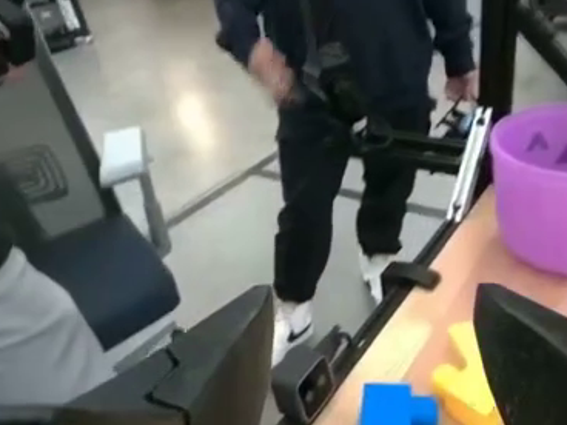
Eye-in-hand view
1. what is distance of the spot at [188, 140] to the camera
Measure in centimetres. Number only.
331.6
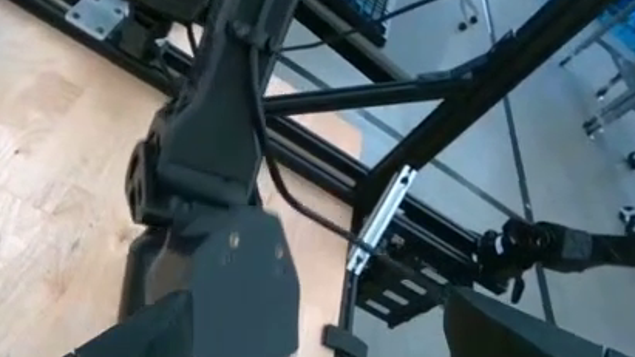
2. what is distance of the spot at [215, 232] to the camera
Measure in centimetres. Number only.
21.2
